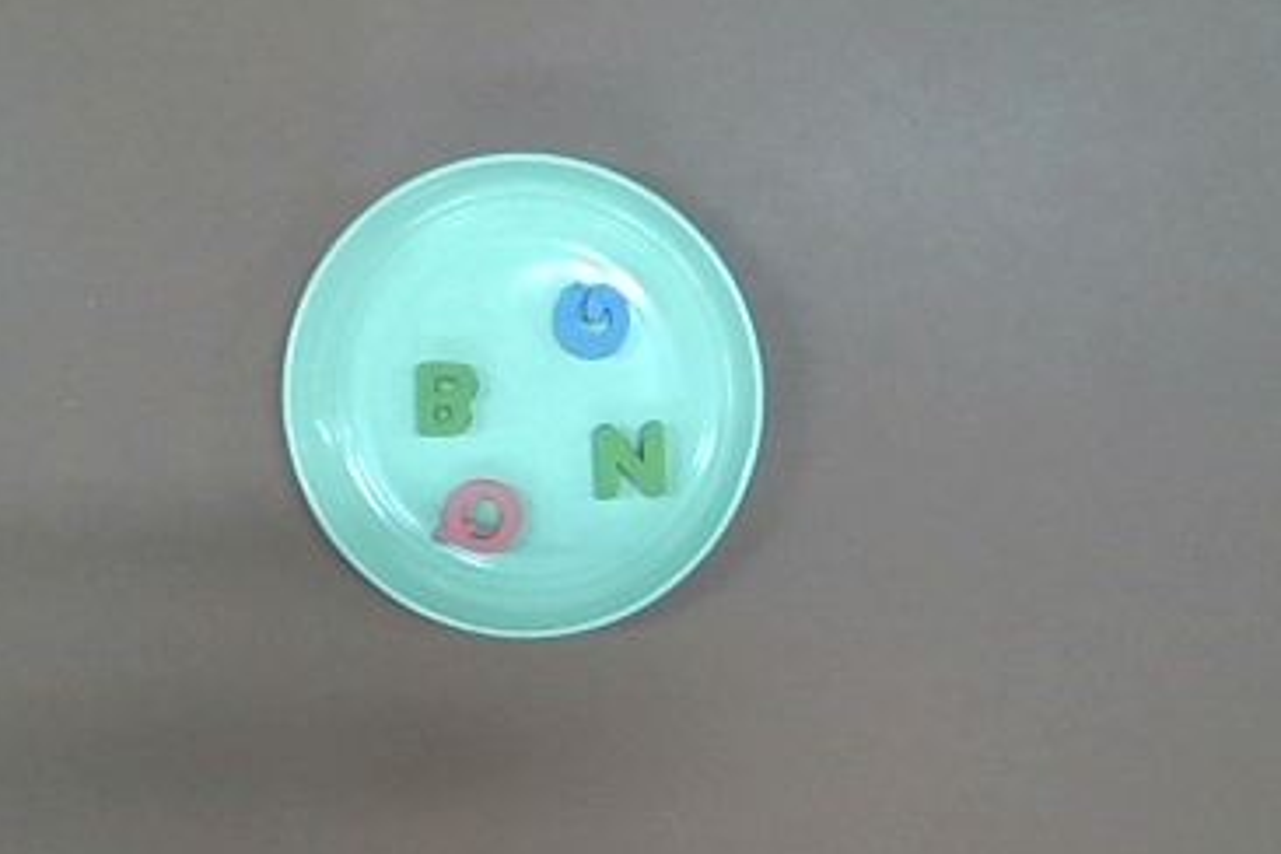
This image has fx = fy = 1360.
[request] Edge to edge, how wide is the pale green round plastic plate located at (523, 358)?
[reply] It's about 8 in across.
